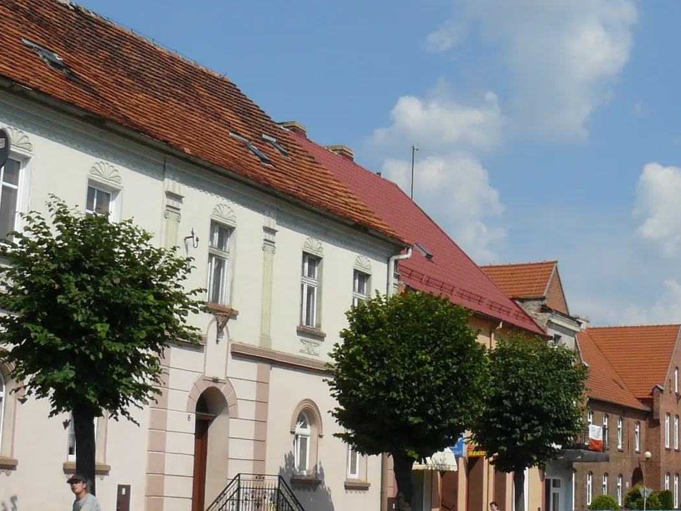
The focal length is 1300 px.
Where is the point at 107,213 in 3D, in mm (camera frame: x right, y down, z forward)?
(-3725, -680, 21273)

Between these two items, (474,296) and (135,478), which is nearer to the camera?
(135,478)

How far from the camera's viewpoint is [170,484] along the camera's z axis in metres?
24.9

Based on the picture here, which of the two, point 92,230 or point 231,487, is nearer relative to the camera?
point 92,230

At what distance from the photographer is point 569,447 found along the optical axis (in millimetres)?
36600

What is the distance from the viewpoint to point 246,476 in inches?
1067

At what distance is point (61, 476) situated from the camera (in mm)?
22298

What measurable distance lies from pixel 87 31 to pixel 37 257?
10.5 metres

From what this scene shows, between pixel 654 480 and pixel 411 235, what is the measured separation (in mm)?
27493

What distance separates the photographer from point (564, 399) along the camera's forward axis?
112 feet

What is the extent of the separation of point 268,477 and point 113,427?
5094 millimetres

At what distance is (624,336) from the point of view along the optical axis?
71.9 meters

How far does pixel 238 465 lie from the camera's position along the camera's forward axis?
2704cm

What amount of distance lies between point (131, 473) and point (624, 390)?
43775 mm

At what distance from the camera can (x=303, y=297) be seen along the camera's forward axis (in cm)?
3004

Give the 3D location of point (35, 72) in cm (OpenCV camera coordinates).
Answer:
(-516, -311, 2249)

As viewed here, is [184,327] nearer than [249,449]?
Yes

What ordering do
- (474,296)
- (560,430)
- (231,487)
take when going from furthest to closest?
(474,296) > (560,430) > (231,487)

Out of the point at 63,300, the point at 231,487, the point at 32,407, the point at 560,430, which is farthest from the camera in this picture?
the point at 560,430

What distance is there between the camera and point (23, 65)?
22.4 metres

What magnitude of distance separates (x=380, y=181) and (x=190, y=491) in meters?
22.6

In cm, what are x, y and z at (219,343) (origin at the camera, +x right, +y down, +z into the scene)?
(-240, 176, 2657)

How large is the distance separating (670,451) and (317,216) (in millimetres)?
42700
